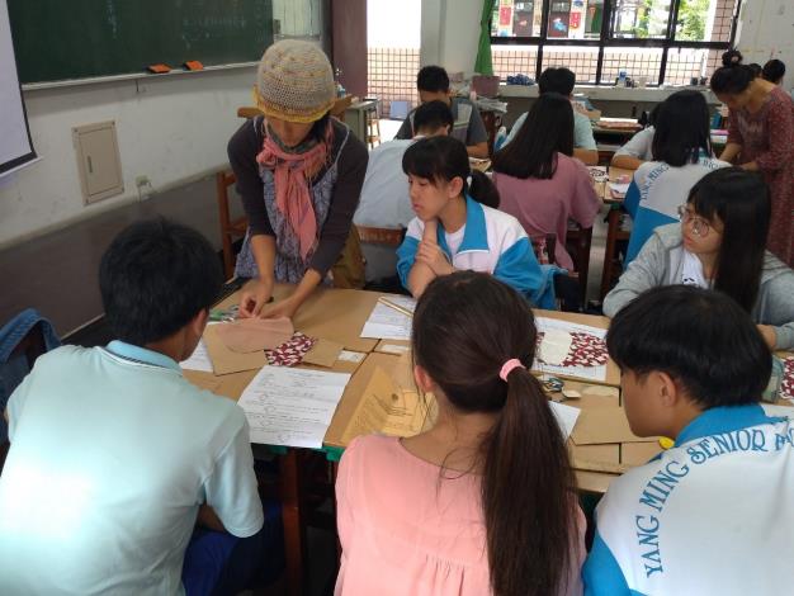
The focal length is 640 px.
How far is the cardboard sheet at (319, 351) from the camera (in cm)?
163.1
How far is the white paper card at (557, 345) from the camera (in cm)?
167.5
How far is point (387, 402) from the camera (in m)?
1.395
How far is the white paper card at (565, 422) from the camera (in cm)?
138.2
